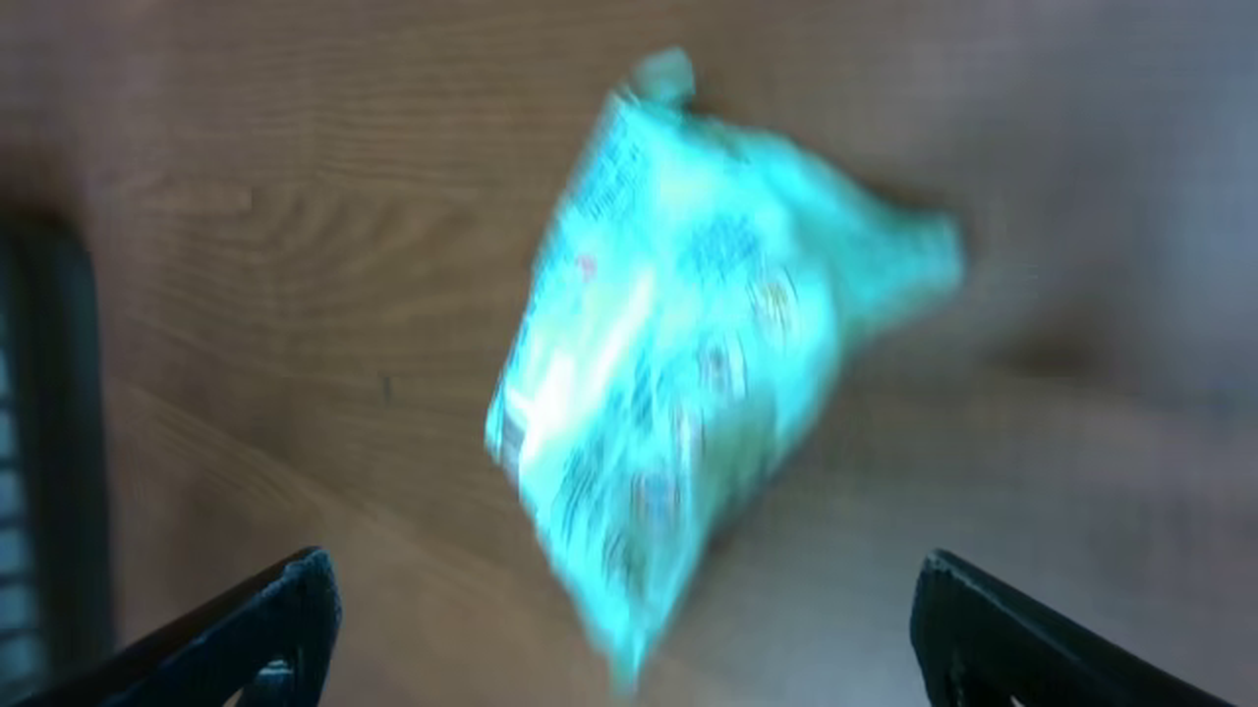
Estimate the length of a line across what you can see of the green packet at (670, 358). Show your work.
Physical span ≈ 7.7 cm
Opposite edges: (541, 252), (786, 452)
Apparent span = √((786 − 541)² + (452 − 252)²) = 316 px
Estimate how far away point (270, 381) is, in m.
0.290
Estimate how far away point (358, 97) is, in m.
0.232
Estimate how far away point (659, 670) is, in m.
0.188
